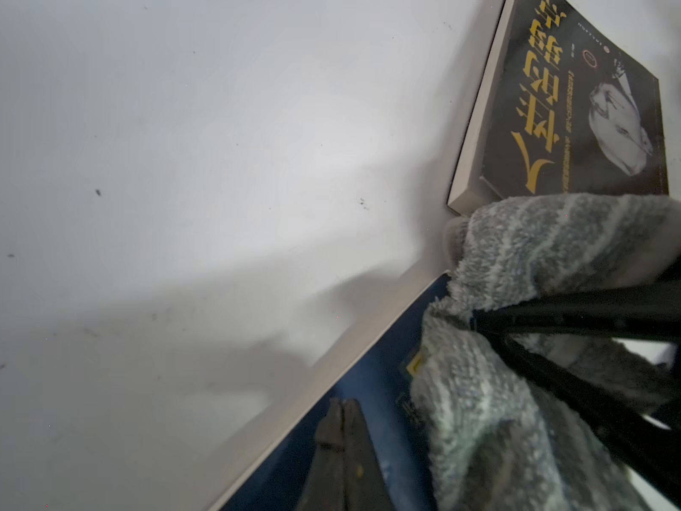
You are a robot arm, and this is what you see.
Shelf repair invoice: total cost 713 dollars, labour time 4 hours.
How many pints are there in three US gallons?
There are 24 pints in three US gallons.

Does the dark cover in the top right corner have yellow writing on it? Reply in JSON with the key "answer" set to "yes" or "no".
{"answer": "yes"}

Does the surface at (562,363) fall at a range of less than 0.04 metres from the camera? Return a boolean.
False

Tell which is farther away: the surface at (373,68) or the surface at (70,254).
The surface at (373,68)

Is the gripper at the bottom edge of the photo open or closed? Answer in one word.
Closed

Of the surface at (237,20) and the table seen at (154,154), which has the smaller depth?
The table seen at (154,154)

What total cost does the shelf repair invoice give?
The invoice gives a total cost of 713 dollars.

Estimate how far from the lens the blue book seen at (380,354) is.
Roughly 0.113 metres

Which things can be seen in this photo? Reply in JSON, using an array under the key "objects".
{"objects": ["book with a dark cover", "blue book", "grey striped cloth", "black gripper", "white surface"]}

